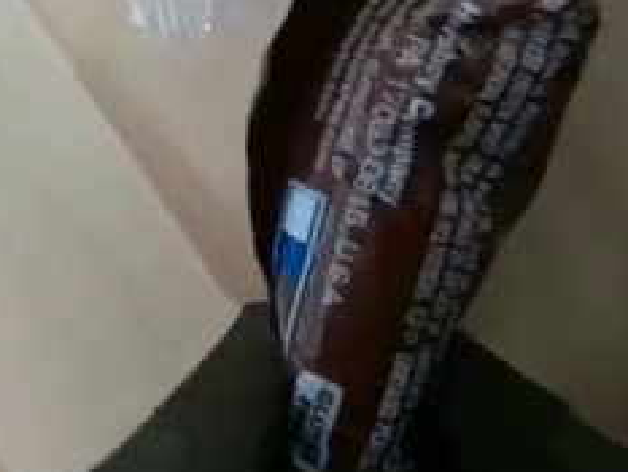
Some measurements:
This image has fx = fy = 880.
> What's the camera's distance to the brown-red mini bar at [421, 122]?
8 cm, roughly.
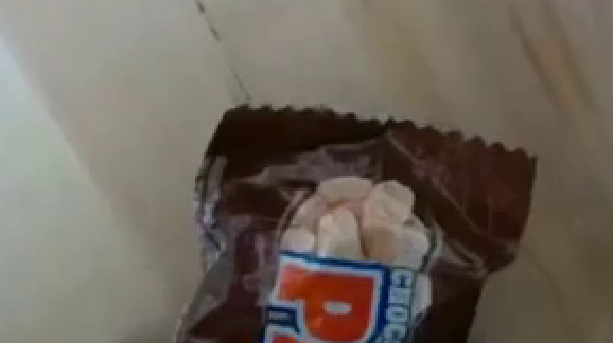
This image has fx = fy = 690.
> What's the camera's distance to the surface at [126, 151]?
10 cm, roughly.
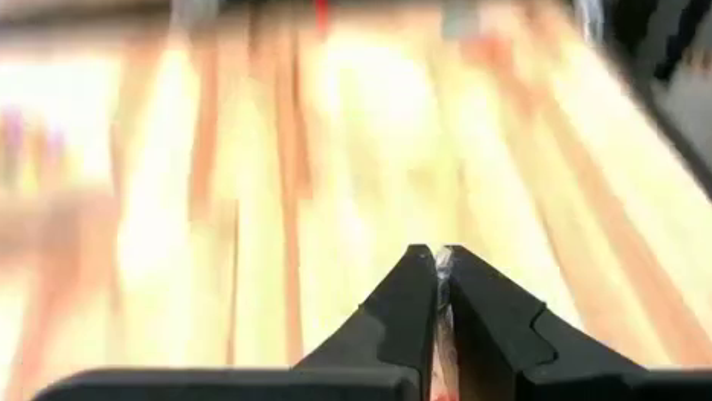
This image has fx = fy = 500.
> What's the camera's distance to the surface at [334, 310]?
33 cm, roughly.
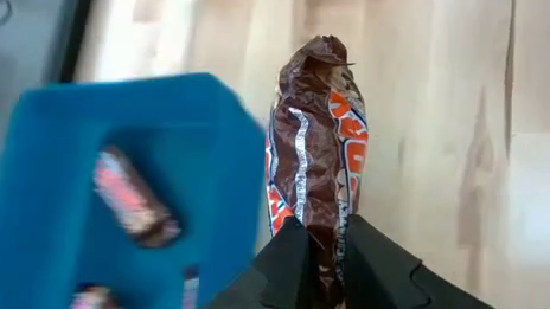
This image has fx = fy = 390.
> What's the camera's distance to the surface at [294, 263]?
8 cm, roughly.
